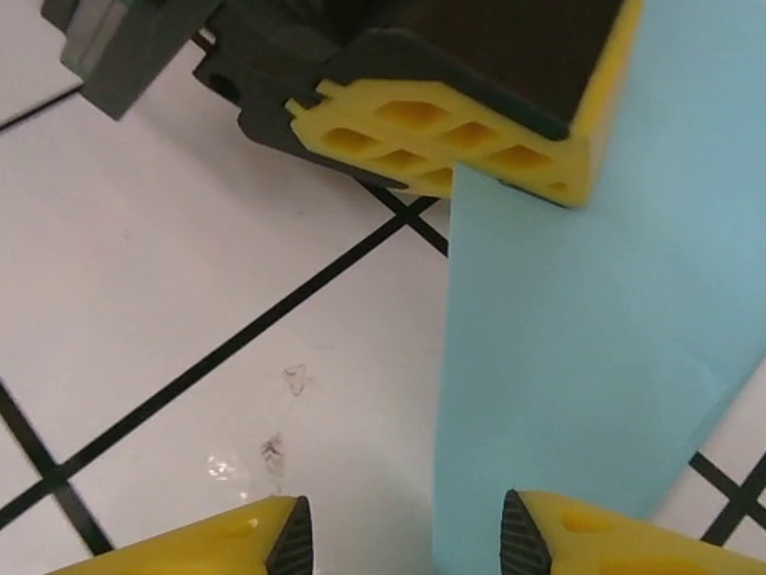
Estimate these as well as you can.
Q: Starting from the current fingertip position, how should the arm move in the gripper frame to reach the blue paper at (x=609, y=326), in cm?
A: 4.7 to the right, 0.1 up, 5.9 forward
